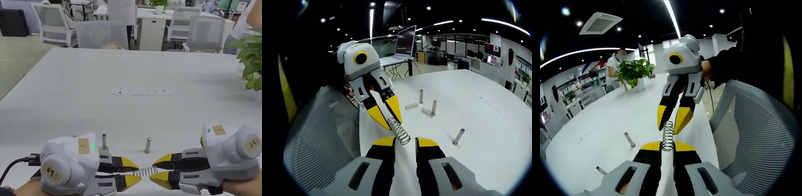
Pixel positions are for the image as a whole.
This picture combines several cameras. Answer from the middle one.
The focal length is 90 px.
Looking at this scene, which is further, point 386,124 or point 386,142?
point 386,124

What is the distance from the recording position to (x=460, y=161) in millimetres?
139

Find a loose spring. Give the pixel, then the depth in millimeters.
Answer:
[411,106], 346 millimeters

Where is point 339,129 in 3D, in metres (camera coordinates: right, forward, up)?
(-0.185, 0.208, -0.095)

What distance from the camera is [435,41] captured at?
13.583 ft

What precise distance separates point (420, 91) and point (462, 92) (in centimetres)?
27.3

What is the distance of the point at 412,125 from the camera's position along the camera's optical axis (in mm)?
272

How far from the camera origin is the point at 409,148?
0.201 meters

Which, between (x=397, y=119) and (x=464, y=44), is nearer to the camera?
(x=397, y=119)

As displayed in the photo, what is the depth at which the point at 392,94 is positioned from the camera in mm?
158

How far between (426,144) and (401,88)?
0.435 metres

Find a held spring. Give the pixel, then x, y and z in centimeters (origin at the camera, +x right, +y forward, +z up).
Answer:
(399, 130), at (-0.3, 12.7, -4.9)

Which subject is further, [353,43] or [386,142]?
[353,43]

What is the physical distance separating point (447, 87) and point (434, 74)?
24.3cm

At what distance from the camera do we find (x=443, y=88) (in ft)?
1.521

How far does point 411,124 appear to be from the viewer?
27.6 cm

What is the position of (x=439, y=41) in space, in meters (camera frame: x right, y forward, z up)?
(2.186, 4.101, 3.322)

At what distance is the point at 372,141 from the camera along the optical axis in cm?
22.9

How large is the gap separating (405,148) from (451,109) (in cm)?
23.2
